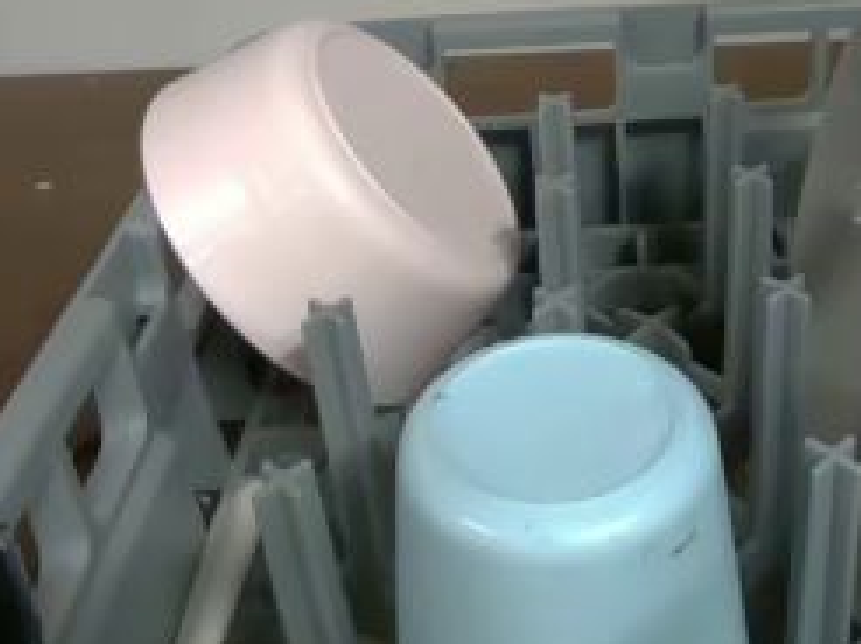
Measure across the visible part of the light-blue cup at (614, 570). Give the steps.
True size ~ 6.1 cm
Opposite edges: (400, 570), (736, 570)
Size in the image = 736 - 400 = 336 px
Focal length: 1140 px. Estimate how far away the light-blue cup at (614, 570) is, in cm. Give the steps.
Distance = focal length * true size / size in the image = 1140 * 6.1 / 336 = 20.7 cm
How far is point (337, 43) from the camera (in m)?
0.333
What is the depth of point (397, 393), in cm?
32.8
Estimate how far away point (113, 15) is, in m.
0.633
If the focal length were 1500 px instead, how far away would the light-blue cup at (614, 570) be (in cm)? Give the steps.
Distance = focal length * true size / size in the image = 1500 * 6.1 / 336 = 27.2 cm
